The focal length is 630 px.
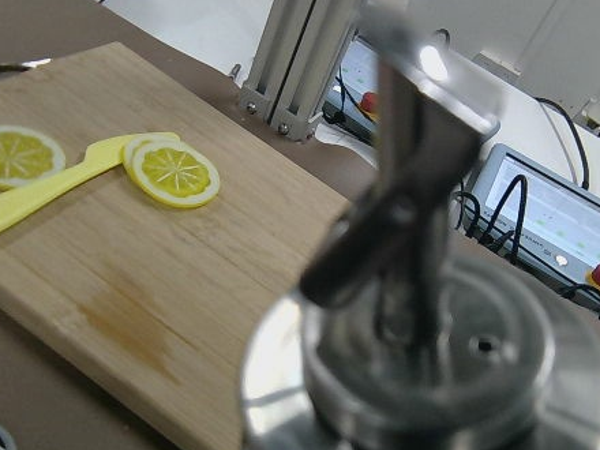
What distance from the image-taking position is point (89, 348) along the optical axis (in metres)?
0.323

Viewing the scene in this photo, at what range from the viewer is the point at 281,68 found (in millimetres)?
520

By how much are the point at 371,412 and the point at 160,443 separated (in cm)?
21.9

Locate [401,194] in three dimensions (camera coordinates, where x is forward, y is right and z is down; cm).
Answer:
(11.6, 1.9, -0.6)

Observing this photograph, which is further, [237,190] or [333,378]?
[237,190]

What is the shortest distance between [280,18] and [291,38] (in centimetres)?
1.7

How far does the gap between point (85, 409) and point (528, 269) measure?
19.83 inches

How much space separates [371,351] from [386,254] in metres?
0.026

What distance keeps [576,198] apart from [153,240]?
644mm

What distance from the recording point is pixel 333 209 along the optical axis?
1.559ft

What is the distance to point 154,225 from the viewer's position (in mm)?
401

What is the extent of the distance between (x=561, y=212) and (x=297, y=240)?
1.622ft

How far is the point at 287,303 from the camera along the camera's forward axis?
0.515ft

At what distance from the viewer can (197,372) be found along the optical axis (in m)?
0.333

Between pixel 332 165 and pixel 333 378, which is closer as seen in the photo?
pixel 333 378

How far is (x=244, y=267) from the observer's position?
1.314 ft

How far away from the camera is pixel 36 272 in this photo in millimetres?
346

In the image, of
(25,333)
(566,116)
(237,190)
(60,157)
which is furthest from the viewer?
(566,116)

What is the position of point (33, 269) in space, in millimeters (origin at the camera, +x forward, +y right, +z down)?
(347, -141, 24)

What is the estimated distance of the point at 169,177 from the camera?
16.69 inches

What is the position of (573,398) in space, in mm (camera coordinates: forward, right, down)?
(132, 59, 38)

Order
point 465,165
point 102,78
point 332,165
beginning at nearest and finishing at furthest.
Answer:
point 465,165 < point 102,78 < point 332,165

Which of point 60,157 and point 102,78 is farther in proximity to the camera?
point 102,78
